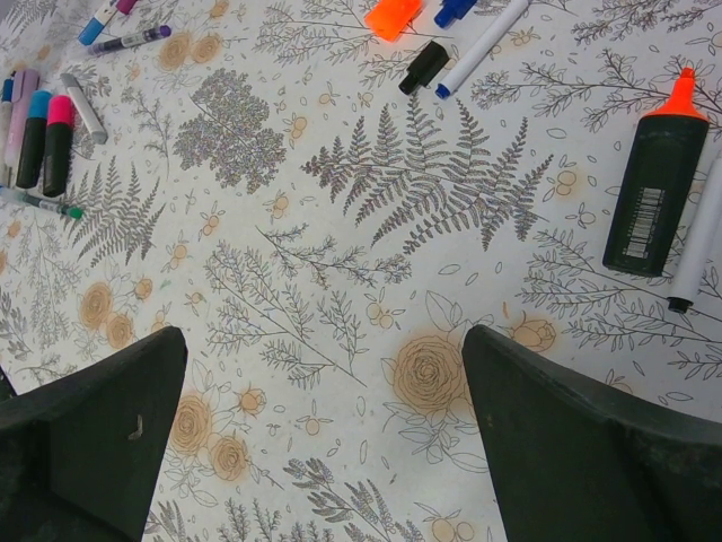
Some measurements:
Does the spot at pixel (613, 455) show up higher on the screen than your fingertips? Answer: No.
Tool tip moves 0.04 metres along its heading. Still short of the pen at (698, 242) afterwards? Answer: yes
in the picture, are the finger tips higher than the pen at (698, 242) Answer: No.
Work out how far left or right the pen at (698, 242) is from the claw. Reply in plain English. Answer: In the left-right direction, the pen at (698, 242) is displaced from the claw by 0.165 metres right.
